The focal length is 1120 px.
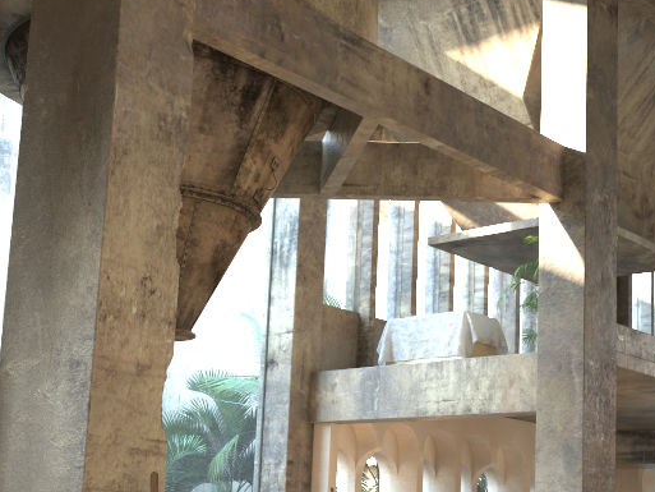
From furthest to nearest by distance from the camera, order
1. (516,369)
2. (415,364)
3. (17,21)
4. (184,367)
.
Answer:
(184,367) → (415,364) → (516,369) → (17,21)

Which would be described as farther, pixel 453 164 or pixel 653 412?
pixel 653 412

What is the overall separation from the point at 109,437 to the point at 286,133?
194 inches

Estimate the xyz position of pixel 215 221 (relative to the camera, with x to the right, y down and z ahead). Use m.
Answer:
(-1.07, -0.22, 10.76)

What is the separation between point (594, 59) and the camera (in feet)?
43.8

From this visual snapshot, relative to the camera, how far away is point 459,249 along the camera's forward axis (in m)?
17.2

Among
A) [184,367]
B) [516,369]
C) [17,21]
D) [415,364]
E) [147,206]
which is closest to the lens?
[147,206]

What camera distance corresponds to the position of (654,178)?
18.3 m

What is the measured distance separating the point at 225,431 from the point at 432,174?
45.9m

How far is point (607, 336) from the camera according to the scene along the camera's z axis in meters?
12.8

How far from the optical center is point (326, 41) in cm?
1026

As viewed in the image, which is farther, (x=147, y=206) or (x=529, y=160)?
(x=529, y=160)

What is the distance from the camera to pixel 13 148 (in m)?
49.1

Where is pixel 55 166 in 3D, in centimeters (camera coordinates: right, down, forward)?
(-181, -52, 761)

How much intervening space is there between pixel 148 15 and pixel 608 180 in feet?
23.7

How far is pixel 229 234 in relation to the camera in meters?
11.0

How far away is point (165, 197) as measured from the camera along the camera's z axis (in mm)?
7484

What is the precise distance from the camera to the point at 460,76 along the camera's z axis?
16.1 meters

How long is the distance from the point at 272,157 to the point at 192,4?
3.24 m

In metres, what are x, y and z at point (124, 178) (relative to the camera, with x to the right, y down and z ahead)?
(-1.29, -0.42, 7.26)

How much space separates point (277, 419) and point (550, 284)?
4.58 m

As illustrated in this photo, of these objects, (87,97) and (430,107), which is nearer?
(87,97)

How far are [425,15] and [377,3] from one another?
4.58 metres
